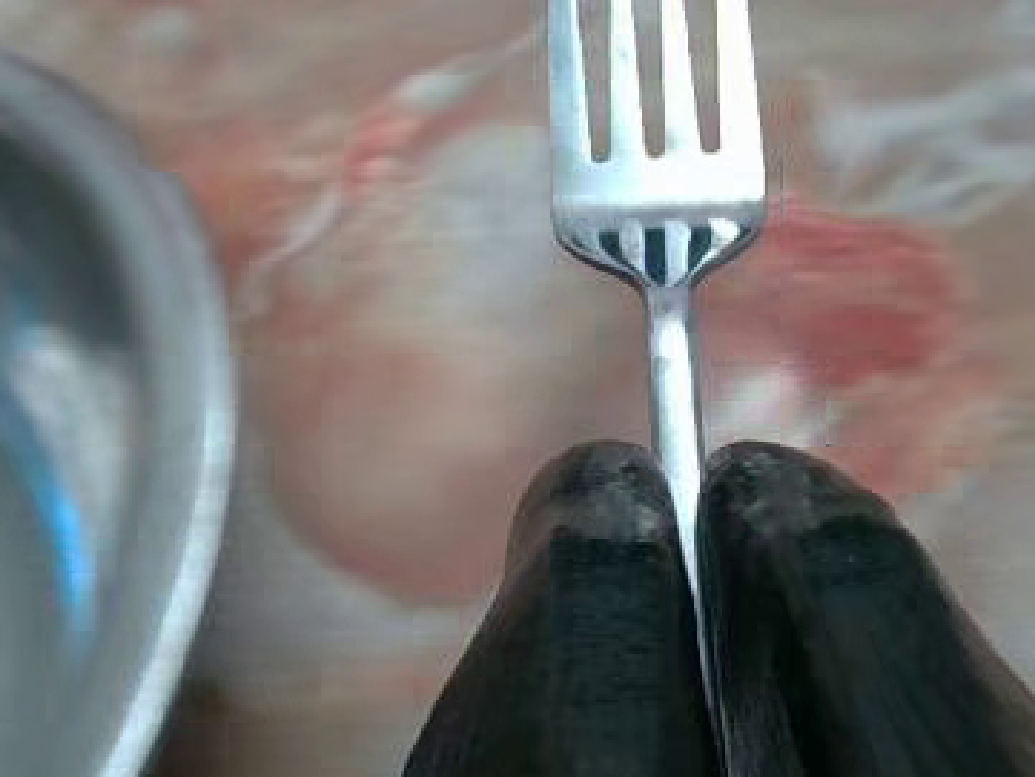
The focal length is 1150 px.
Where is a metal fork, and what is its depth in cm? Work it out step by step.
Location: (655, 219)
Edges: (560, 240), (755, 233)
Size in pixels = √((755 − 560)² + (240 − 233)²) = 195 px
Actual size ≈ 2.1 cm
Depth = focal length × actual size / size in pixels = 1150 × 2.1 / 195 = 12.4 cm
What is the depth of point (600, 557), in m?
0.074
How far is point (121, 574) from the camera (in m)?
0.095
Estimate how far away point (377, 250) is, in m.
0.188
